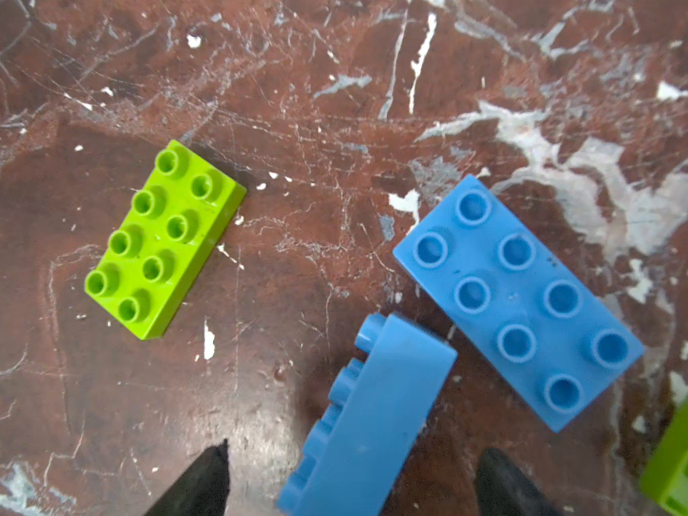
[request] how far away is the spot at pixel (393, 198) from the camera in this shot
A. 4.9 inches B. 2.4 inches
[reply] A
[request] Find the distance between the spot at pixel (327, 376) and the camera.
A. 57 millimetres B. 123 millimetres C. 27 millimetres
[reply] B
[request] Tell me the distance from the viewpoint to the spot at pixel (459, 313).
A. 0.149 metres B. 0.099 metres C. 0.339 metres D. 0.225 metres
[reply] B
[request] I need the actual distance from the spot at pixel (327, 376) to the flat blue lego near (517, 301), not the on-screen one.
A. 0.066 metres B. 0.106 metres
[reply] A
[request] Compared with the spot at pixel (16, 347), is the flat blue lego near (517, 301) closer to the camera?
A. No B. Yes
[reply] B
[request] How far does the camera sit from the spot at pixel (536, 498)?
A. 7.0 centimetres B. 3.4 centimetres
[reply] A
